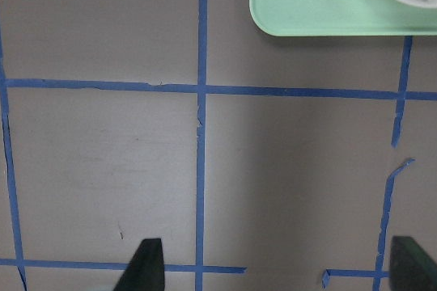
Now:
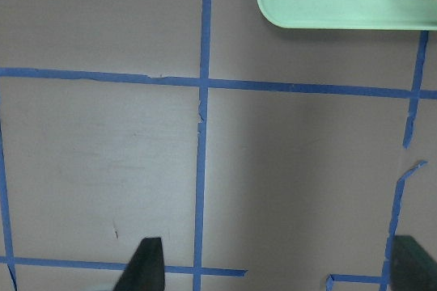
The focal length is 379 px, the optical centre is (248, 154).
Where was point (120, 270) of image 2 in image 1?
[122, 271]
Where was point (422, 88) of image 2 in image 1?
[407, 90]
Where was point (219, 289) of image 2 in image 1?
[220, 286]
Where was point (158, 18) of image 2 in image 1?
[157, 30]
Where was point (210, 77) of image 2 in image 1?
[207, 83]
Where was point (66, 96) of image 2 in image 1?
[72, 105]
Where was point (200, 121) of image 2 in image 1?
[199, 126]
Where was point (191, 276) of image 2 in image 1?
[193, 274]
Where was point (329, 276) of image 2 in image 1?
[325, 271]
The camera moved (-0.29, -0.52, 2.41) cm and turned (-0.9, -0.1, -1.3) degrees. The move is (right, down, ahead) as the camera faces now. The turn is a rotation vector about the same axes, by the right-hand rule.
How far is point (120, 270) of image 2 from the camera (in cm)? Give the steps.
In image 1: (122, 271)
Lens distortion: small
Without the rotation = (122, 271) rotated by (0.9, 0.1, 1.3) degrees = (121, 262)
Disparity in y = 262 - 270 = -8 px, too small to triangulate
Depth by eye ≈ 48.0 cm
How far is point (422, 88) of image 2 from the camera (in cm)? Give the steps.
In image 1: (407, 90)
Lens distortion: small
Without the rotation = (407, 90) rotated by (0.9, 0.1, 1.3) degrees = (410, 87)
Disparity in x = 410 - 422 = -12 px
Pixels from centre = 410 - 248 = 162 px
Depth = (focal length * move right - pixels from centre * move ahead) / disparity = (379 * (-0.29) - 162 * 2.41) / (-12) = (-109.91 - 390.42) / (-12) = -500.33 / (-12) = 41.7 cm
